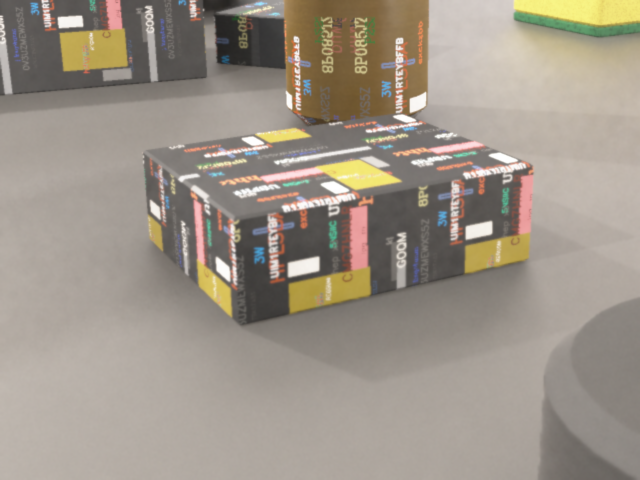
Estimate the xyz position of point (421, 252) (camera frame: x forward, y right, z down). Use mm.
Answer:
(285, 28, 3)

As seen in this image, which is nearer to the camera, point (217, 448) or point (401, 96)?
point (217, 448)

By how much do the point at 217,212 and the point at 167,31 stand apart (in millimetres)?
300

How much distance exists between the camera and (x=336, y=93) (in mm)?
437

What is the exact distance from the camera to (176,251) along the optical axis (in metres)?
0.303

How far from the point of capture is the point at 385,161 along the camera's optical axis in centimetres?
29.9

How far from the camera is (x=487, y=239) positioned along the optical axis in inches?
11.60

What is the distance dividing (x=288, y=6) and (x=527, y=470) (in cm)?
28.4

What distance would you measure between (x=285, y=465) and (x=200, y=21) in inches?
14.94

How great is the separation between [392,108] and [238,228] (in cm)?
19.8

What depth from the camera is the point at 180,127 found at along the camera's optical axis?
460 mm

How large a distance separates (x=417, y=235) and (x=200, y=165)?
66 mm

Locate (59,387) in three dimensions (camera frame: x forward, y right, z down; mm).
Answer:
(238, -59, 34)

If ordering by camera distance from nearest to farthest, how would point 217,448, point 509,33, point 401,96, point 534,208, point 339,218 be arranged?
point 217,448 → point 339,218 → point 534,208 → point 401,96 → point 509,33

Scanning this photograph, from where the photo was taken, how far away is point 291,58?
0.449 m

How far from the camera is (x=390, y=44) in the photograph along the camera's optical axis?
431 mm

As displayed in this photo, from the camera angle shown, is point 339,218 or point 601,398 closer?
point 601,398

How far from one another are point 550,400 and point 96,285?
0.163m

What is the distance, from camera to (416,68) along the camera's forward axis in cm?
44.4

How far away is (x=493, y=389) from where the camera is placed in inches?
9.18

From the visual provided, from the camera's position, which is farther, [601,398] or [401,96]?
[401,96]

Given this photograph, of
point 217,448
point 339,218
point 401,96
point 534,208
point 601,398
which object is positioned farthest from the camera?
point 401,96

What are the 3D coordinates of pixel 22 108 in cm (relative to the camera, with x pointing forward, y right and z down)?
(50.0, -14.2, -6.3)
